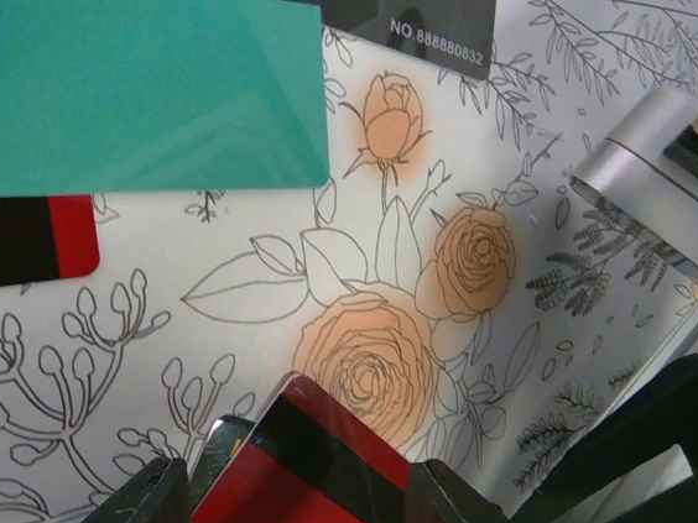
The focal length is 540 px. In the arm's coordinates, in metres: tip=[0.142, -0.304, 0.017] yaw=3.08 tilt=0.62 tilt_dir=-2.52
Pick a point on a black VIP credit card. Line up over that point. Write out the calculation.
Black VIP credit card: pixel (438, 30)
Where the gripper would land: (272, 468)
Gap right in the image ≈ 0.044 m
Gap up in the image ≈ 0.092 m
Image right, in the arm's axes = (cos(yaw), sin(yaw)) = (cos(3.08), sin(3.08)) = (-0.998, 0.062)
Image up, in the arm's axes = (-sin(yaw), cos(yaw)) = (-0.062, -0.998)
Move = gap right * image right + gap up * image up = 0.044 * (-0.998, 0.062) + 0.092 * (-0.062, -0.998) = (-0.050, -0.089) m
New position = tip + move = (0.142, -0.304) + (-0.050, -0.089) = (0.092, -0.393) m
Length of the move = sqrt((-0.050)^2 + (-0.089)^2) = 0.102 m
Lined up to begin with (within 0.02 m)? 0.102 >= 0.02, so no
